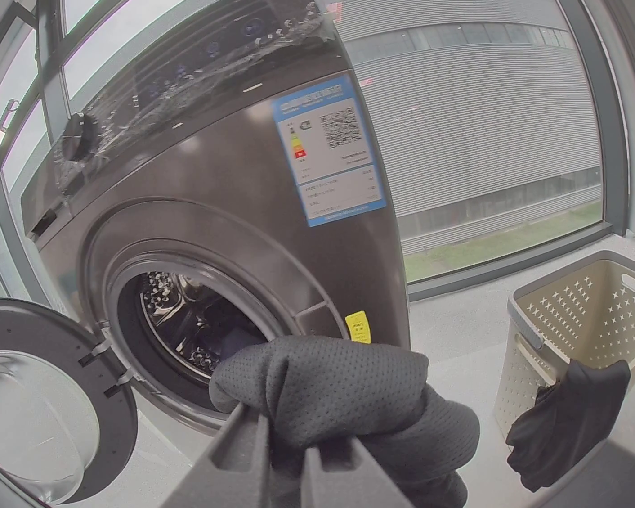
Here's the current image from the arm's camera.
What's the 3D distance the spot at pixel (288, 280) to the spot at pixel (450, 120)?
Answer:
around 99.7 centimeters
What's the 3D distance the spot at pixel (359, 275) to the spot at pixel (266, 206)?
Answer:
around 10.4 centimeters
What's the 3D distance the spot at pixel (194, 224) to the spot at pixel (457, 376)?
Answer:
around 78.8 centimeters
depth from camera for the spot at pixel (194, 224)
Answer:
around 21.5 centimeters
